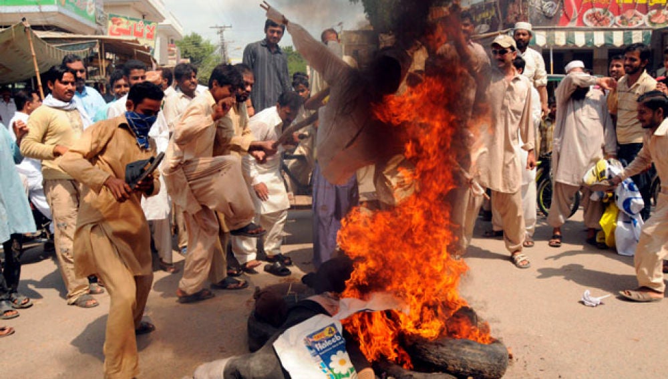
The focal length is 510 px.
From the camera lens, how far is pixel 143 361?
3984mm

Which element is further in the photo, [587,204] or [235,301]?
[587,204]

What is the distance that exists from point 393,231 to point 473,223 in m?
2.61

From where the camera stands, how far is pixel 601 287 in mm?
5379

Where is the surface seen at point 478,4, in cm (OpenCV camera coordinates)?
(137, -175, 482)

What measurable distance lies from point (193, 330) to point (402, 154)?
2.47 m

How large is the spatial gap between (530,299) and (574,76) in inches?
138

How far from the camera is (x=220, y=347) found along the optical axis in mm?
4199

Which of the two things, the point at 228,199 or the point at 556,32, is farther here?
the point at 556,32

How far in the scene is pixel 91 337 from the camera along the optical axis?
445 centimetres

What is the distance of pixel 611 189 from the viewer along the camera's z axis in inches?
247

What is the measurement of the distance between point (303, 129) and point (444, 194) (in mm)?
2635

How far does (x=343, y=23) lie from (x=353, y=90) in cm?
54

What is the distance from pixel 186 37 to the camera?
54.6 meters

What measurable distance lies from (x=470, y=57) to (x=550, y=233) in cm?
416

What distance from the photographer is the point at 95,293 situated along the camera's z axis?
558cm

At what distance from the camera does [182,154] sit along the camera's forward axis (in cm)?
477

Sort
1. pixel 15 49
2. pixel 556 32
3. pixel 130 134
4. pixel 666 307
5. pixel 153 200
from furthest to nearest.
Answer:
pixel 556 32 > pixel 15 49 > pixel 153 200 > pixel 666 307 > pixel 130 134

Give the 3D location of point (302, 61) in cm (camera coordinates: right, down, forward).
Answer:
(-29, -119, 477)

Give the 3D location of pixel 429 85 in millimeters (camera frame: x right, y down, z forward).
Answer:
(797, -861, 4242)

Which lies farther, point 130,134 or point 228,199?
point 228,199

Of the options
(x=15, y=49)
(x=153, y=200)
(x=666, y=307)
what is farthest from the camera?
(x=15, y=49)

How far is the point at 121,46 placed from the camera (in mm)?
13203
